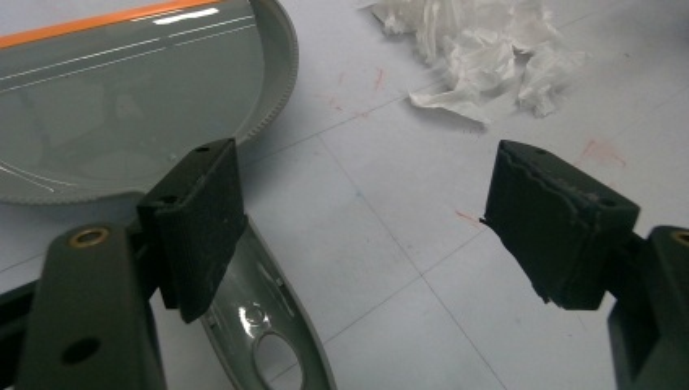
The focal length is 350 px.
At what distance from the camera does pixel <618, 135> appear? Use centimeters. 22.4 centimeters
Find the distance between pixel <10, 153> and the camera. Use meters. 0.160 meters
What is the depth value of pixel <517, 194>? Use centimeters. 9.2 centimeters
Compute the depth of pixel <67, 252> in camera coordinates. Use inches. 2.6 inches
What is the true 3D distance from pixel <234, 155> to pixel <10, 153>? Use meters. 0.134 meters
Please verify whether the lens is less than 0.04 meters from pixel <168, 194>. No
